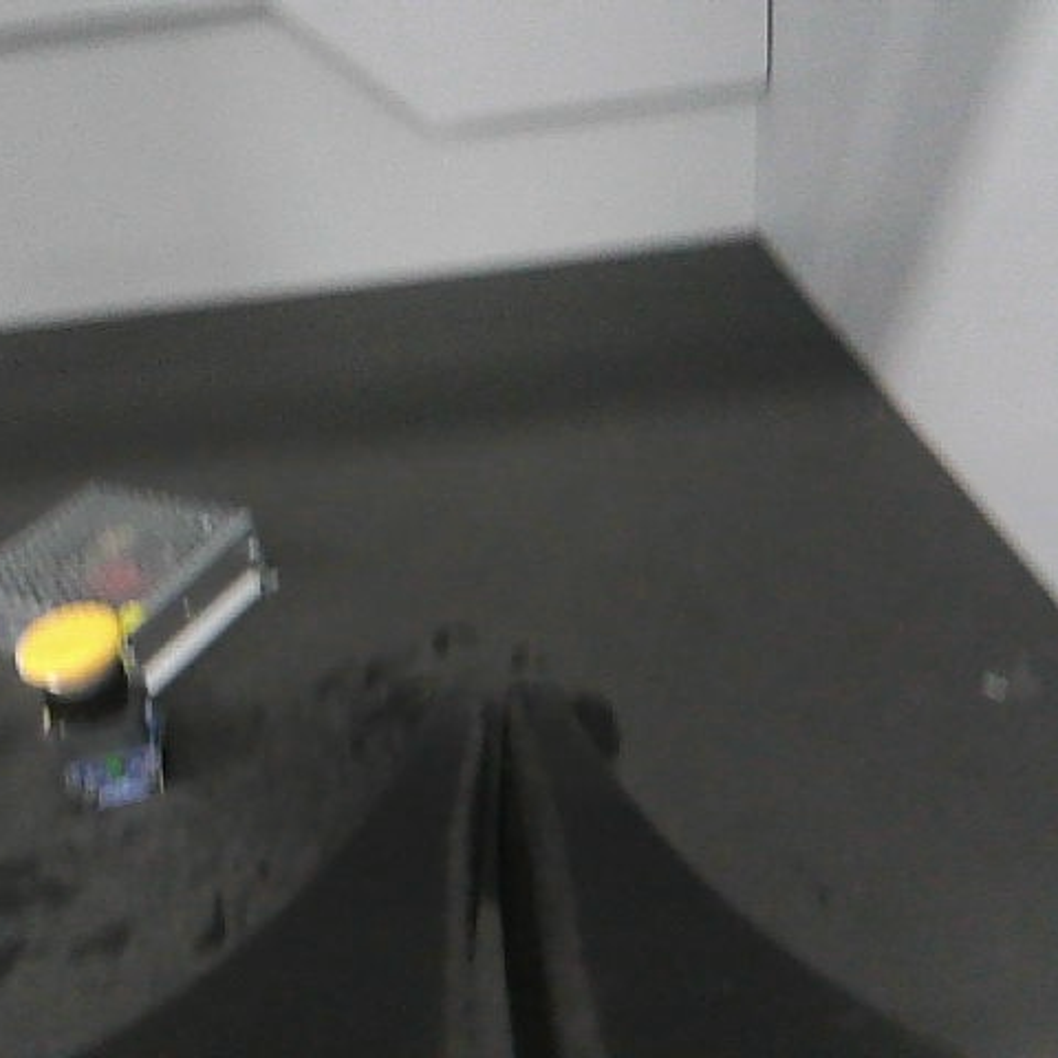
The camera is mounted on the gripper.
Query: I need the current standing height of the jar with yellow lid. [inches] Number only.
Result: 3.0
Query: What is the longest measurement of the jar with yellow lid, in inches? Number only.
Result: 3.3
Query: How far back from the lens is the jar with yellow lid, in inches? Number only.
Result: 16.8
